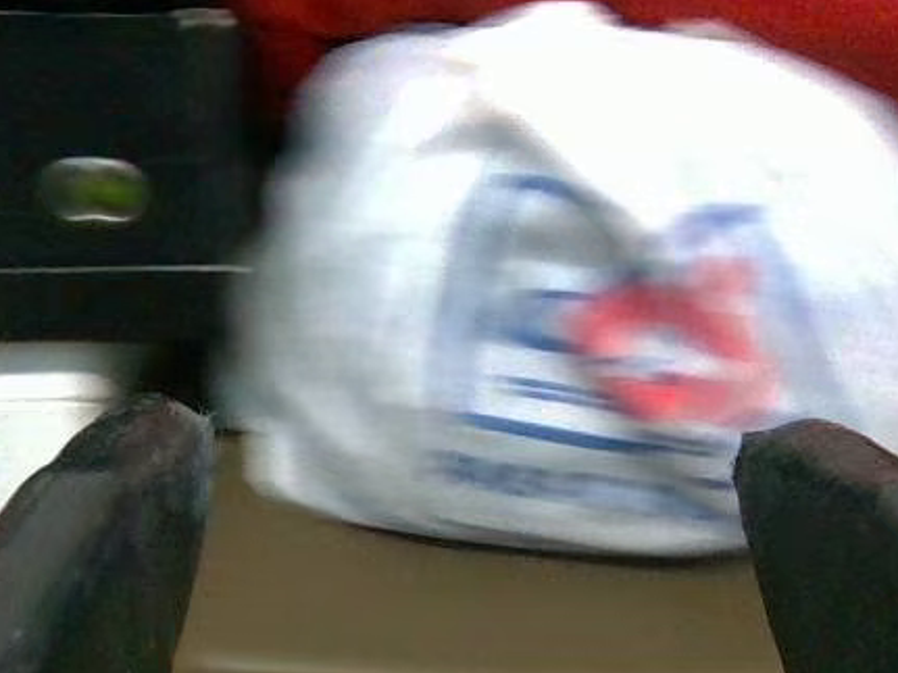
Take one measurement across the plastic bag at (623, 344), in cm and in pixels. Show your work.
Physical size ≈ 20.6 cm
Endpoints: (610, 550), (644, 32)
Size in pixels = sqrt((644 - 610)^2 + (550 - 32)^2) = 519 px
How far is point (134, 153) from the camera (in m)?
0.302
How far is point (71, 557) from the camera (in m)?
0.064
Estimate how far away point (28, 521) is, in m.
0.067
